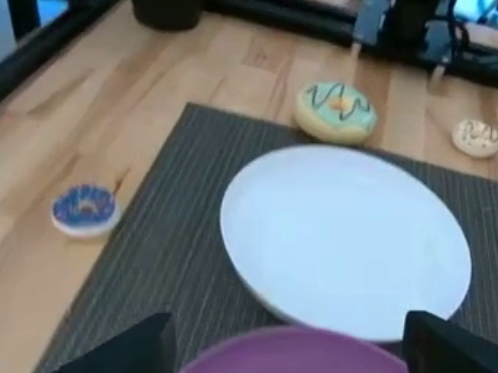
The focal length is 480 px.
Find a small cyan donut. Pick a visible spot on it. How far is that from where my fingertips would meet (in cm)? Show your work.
Where the fingertips would meet: pixel (295, 336), depth ≈ 11.0 cm
Small cyan donut: pixel (333, 111), depth ≈ 45.8 cm
Forward = object depth − fingertip depth = 45.8 − 11.0 = 34.8 cm
Right of the fingertips ≈ 6.9 cm
Down from the fingertips ≈ -15.6 cm
Total distance = √(forward² + right² + down²) = √(34.8² + 6.9² + (-15.6)²) = 38.8 cm
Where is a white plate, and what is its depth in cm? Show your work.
Position in the image: (346, 247)
Edges: (221, 212), (470, 271)
Size in pixels = √((470 − 221)² + (271 − 212)²) = 256 px
Real size ≈ 19.4 cm
Depth = focal length × real size / size in pixels = 480 × 19.4 / 256 = 36.4 cm
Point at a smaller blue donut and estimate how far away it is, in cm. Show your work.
Position in the image: (82, 206)
Edges: (53, 206), (114, 206)
Size in pixels = 114 − 53 = 61 px
Real size ≈ 4.5 cm
Depth = focal length × real size / size in pixels = 480 × 4.5 / 61 = 35.4 cm
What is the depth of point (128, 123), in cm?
44.3
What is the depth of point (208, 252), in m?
0.359
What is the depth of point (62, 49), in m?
0.508
